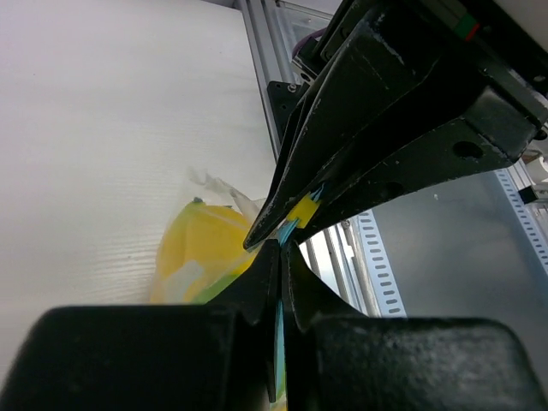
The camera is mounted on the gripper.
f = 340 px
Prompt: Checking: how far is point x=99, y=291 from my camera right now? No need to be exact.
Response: roughly 12 in

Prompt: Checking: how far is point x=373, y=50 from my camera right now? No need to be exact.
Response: roughly 3 in

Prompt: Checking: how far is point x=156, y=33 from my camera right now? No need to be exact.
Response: roughly 18 in

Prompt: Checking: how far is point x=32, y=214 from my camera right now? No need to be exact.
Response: roughly 12 in

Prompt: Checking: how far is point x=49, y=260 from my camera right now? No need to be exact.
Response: roughly 11 in

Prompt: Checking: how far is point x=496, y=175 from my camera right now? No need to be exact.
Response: roughly 26 in

